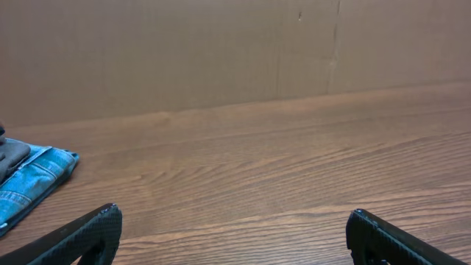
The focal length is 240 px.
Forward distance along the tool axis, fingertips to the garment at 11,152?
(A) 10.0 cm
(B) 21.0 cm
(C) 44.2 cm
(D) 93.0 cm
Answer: (B) 21.0 cm
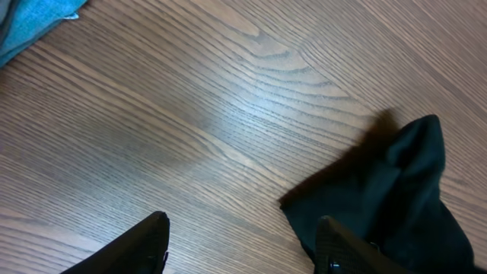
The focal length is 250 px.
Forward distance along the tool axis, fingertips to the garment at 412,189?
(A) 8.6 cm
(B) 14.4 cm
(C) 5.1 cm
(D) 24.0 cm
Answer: (B) 14.4 cm
